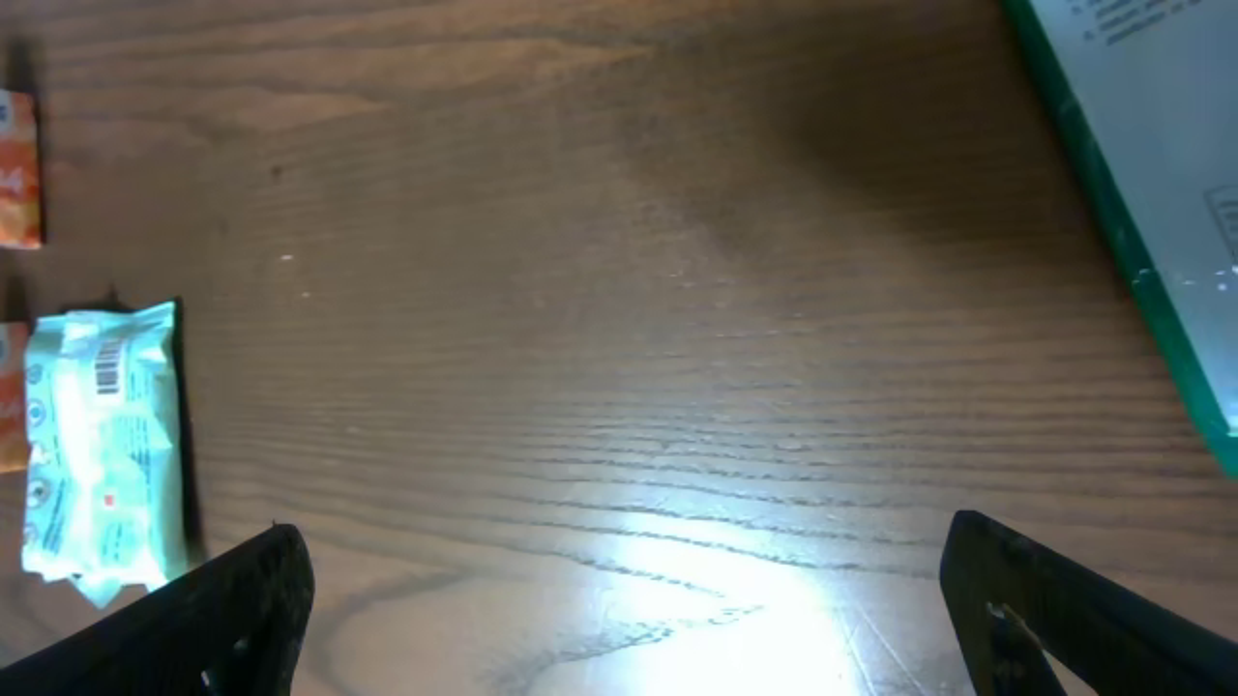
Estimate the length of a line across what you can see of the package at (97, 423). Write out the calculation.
Physical size ≈ 13.4 cm
Opposite edges: (92, 311), (105, 603)
Size in the image = √((105 - 92)² + (603 - 311)²) = 292 px
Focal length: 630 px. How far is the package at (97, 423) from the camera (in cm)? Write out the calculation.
Depth = focal length × physical size / size in the image = 630 × 13.4 / 292 = 28.9 cm
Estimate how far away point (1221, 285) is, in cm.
15.0
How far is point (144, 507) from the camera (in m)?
0.269
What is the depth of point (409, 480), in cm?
24.6
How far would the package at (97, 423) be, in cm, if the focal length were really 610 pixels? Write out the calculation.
Depth = focal length × physical size / size in the image = 610 × 13.4 / 292 = 28.0 cm
